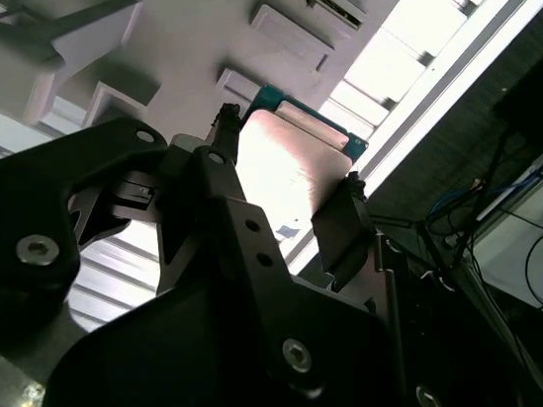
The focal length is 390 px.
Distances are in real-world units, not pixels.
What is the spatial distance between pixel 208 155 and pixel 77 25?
0.116 m

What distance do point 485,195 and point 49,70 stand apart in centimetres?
122.3

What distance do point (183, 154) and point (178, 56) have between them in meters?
0.183

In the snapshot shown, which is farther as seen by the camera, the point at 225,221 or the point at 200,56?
the point at 200,56

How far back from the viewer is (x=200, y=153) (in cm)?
10.7

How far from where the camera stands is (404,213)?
4.610ft

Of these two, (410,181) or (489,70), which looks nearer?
(489,70)

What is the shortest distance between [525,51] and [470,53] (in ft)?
3.412

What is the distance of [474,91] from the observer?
3.791 ft

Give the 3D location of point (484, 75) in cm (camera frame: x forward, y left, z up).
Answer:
(112.8, -61.1, 36.8)

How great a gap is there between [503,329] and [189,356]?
4.038 feet

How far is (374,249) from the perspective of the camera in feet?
0.387

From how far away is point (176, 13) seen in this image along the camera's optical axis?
25.2cm

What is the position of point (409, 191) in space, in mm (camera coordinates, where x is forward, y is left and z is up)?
(1352, -470, 43)

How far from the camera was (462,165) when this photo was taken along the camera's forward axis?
1.298 meters

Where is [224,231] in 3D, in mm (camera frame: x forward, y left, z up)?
(82, 10, -6)

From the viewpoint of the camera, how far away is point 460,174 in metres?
1.318

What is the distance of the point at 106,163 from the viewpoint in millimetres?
89

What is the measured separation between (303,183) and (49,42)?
0.112 metres

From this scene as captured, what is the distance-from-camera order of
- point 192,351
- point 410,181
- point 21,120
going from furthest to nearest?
point 410,181
point 21,120
point 192,351

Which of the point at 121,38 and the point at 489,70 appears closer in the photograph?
the point at 121,38

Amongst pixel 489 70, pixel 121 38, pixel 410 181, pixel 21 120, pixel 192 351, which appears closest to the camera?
pixel 192 351

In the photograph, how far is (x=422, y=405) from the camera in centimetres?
6.7
